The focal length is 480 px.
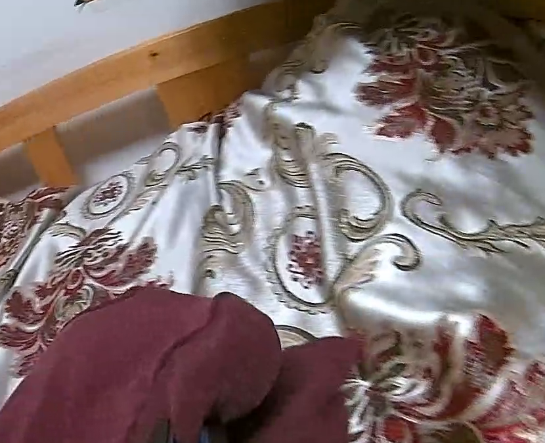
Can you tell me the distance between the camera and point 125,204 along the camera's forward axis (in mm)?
493

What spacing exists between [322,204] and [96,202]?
0.966 feet

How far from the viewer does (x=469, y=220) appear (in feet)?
0.945

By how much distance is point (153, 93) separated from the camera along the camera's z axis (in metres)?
0.585

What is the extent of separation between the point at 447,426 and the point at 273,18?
50.0cm

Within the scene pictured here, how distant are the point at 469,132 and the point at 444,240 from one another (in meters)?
0.102

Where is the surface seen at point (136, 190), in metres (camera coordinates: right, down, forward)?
(-0.141, -0.034, 0.503)

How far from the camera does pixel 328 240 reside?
12.38 inches

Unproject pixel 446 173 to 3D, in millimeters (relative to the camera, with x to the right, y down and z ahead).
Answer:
(120, -36, 321)

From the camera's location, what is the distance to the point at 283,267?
1.130 ft

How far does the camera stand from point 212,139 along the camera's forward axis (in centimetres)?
47.6

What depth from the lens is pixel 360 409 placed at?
0.229m

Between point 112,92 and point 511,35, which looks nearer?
point 511,35

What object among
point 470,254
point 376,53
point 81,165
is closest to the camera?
point 470,254

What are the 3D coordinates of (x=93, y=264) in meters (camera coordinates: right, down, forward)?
(-0.151, 0.034, 0.392)

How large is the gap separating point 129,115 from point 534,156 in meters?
0.473

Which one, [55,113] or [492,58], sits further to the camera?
[55,113]

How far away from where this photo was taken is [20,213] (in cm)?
55.3

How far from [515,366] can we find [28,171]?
616 millimetres

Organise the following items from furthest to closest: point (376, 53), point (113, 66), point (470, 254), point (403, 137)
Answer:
point (113, 66)
point (376, 53)
point (403, 137)
point (470, 254)

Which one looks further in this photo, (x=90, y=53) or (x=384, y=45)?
(x=90, y=53)

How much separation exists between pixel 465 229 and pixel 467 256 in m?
0.023

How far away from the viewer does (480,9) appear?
0.396 meters
